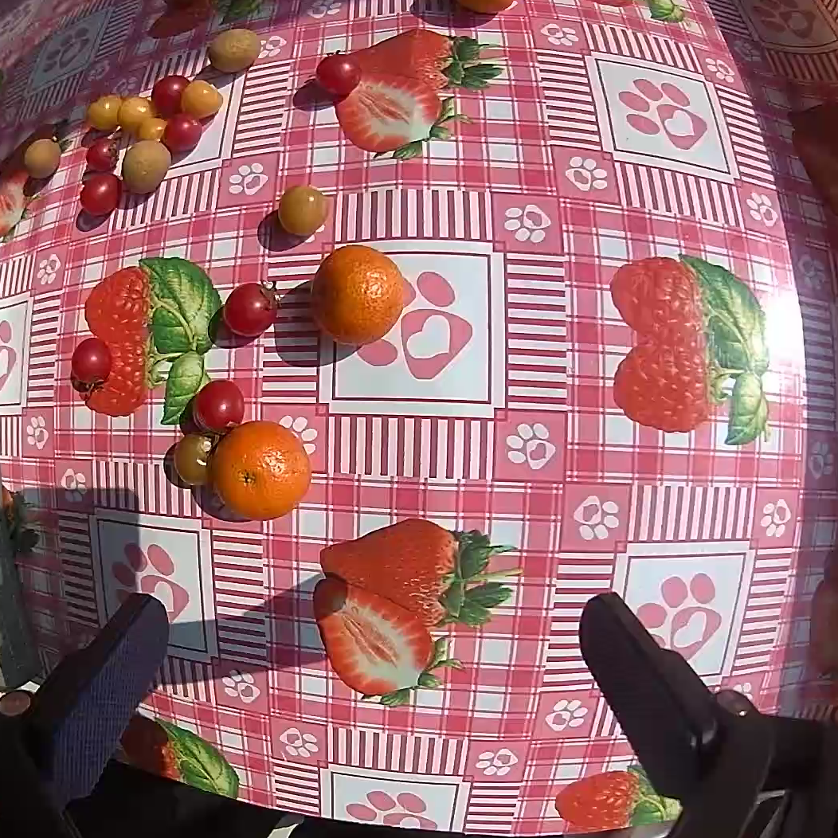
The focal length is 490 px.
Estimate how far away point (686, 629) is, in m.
0.18
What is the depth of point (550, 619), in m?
0.19
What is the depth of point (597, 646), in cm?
9.4
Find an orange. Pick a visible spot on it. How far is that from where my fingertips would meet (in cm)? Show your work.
Where the fingertips would meet: pixel (376, 593), depth ≈ 12.9 cm
Orange: pixel (359, 290), depth ≈ 16.3 cm
Forward = object depth − fingertip depth = 16.3 − 12.9 = 3.4 cm
Right of the fingertips ≈ -0.5 cm
Down from the fingertips ≈ -9.5 cm
Straight-line distance = √(forward² + right² + down²) = √(3.4² + (-0.5)² + (-9.5)²) = 10.1 cm
